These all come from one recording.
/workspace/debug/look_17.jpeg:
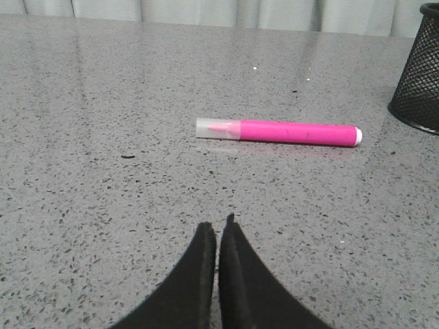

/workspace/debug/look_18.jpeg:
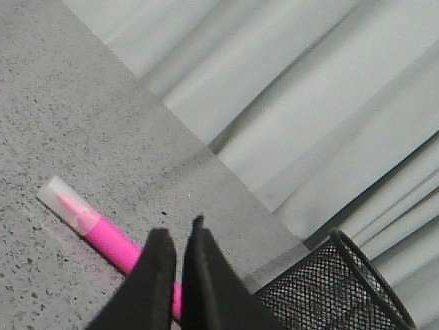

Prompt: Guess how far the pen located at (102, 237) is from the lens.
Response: 278 millimeters or so.

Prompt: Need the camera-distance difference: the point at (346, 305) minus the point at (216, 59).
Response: Roughly -260 millimeters.

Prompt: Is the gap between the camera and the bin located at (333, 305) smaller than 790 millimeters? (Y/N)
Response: Y

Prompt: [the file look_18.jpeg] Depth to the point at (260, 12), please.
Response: I'd say 594 millimeters.

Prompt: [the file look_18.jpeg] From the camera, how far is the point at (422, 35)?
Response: Roughly 630 millimeters from the viewpoint.

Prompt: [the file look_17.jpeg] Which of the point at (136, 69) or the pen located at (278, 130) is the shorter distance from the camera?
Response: The pen located at (278, 130), by the look of it.

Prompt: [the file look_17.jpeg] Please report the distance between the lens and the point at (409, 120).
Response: Roughly 309 millimeters from the viewpoint.

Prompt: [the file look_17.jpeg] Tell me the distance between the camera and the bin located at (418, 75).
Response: The depth is 293 millimeters.

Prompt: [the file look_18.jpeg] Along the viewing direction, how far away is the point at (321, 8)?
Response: 584 millimeters.

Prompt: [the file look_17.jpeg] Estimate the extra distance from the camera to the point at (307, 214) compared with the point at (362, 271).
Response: 32 millimeters, approximately.

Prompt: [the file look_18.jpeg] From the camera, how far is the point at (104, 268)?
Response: Depth: 280 millimeters.

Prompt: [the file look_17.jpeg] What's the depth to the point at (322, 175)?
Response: 238 millimeters or so.

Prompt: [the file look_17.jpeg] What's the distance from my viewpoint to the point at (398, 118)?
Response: Roughly 316 millimeters.

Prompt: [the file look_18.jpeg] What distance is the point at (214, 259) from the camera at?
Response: Its depth is about 97 millimeters.

